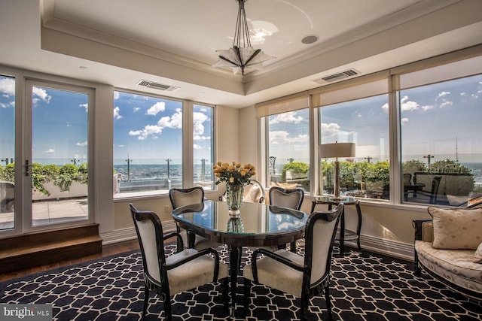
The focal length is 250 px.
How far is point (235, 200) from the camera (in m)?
2.555
